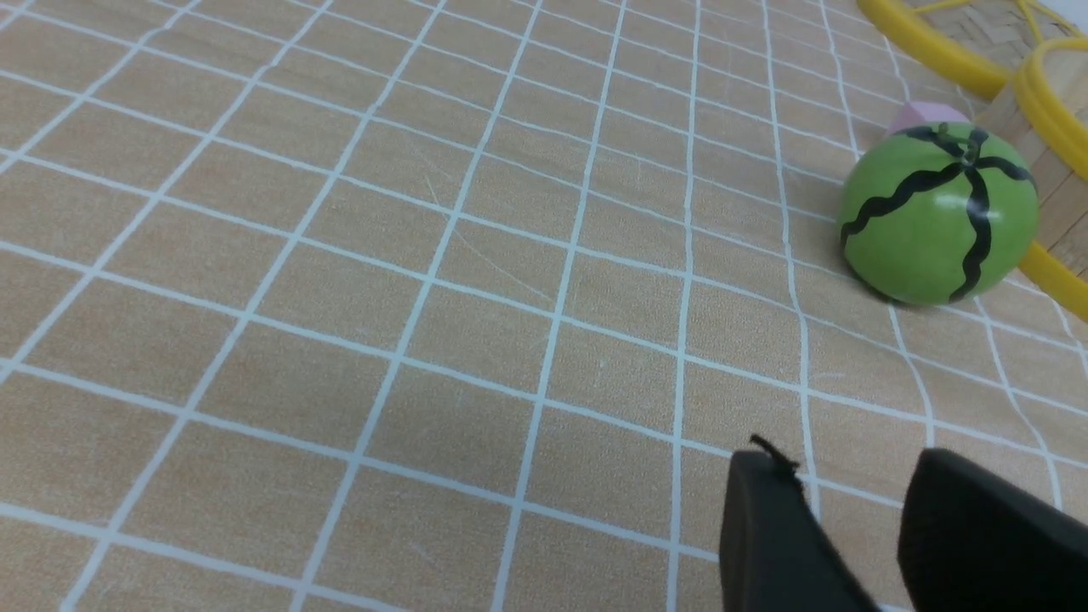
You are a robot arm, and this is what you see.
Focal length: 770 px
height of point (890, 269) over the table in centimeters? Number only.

2.1

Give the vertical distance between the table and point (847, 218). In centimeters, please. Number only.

2.4

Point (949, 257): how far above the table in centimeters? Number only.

3.9

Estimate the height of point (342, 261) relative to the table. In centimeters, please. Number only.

0.0

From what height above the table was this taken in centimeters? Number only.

19.2

